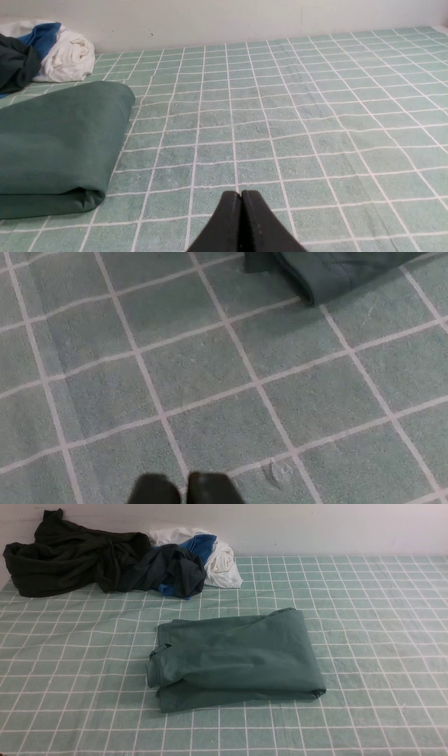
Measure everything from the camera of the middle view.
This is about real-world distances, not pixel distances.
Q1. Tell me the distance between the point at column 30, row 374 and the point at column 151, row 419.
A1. Looks like 0.066 m.

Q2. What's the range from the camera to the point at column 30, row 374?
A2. 0.369 m from the camera.

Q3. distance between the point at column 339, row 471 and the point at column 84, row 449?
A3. My estimate is 0.112 m.

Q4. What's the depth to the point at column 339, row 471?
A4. Somewhere near 0.337 m.

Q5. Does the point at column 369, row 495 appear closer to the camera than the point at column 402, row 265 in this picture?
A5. yep

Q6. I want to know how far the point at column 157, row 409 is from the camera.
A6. Approximately 0.356 m.

